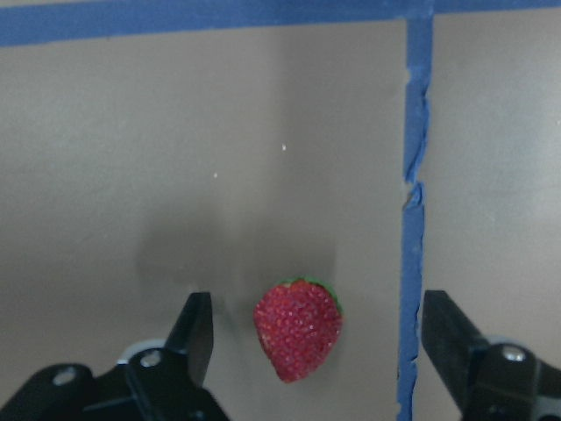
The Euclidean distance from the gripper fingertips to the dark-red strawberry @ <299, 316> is 1.9 cm.
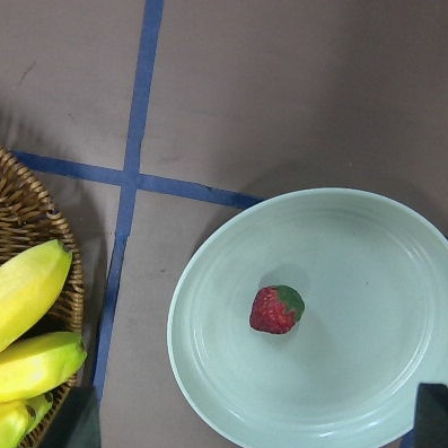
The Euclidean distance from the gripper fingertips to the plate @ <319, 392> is 23.0 cm.
